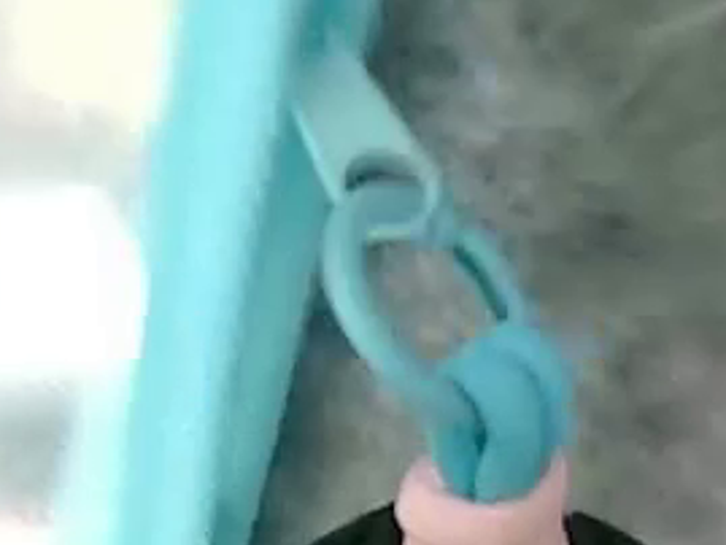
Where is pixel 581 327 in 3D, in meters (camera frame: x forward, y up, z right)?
(0.145, -0.007, 0.026)

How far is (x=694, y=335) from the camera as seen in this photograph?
0.470 feet

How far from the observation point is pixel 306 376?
0.154m

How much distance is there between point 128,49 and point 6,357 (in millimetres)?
44

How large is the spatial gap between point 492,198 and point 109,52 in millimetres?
44

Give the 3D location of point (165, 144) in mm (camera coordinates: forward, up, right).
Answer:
(138, 14, -21)

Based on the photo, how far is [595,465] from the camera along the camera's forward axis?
0.504 feet

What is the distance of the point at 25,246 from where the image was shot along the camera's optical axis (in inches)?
6.00

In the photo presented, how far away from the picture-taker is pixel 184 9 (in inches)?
5.09

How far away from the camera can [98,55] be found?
0.459 feet

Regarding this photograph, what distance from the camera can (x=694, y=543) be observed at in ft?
0.512

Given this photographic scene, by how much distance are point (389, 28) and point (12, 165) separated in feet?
0.154

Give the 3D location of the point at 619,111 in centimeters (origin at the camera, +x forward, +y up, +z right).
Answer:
(13.2, 1.8, 2.8)

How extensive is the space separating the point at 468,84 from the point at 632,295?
32 mm

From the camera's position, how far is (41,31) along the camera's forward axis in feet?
0.458

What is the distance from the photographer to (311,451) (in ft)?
0.522
